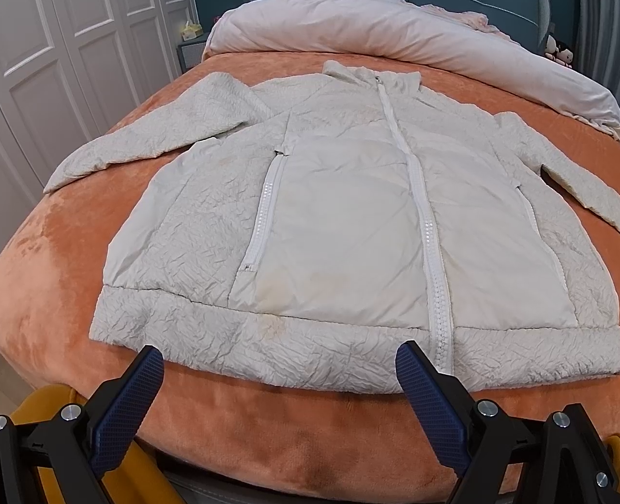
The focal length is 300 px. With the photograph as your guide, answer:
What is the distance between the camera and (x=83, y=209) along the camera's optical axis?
341 millimetres

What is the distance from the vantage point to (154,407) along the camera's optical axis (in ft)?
0.612

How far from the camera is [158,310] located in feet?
0.665

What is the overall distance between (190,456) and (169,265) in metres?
0.154

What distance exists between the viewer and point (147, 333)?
7.62 inches

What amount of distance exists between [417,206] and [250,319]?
0.181 metres

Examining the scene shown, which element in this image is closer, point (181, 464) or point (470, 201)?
point (181, 464)

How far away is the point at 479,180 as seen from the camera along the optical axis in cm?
29.7

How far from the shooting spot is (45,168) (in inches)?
31.02

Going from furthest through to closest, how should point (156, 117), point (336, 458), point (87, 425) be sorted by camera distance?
point (156, 117)
point (336, 458)
point (87, 425)

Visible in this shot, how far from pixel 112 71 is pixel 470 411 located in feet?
5.375

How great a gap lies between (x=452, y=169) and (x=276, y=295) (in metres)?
0.246

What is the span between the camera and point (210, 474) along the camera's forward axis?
18.0 cm

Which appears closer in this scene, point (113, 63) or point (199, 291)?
point (199, 291)

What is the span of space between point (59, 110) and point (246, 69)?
81.0 cm

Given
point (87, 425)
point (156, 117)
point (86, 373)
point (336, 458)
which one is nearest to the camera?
point (87, 425)

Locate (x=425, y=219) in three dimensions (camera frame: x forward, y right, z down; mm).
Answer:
(255, 104, -30)

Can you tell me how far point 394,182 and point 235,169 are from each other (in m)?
0.164

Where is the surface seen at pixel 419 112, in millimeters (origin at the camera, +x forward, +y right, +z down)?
(470, 199, -248)

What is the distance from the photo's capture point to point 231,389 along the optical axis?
199mm

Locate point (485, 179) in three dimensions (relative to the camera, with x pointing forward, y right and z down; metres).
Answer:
(0.300, 0.206, -0.086)

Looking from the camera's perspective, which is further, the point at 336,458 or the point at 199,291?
the point at 199,291

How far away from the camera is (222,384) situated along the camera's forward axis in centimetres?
20.1
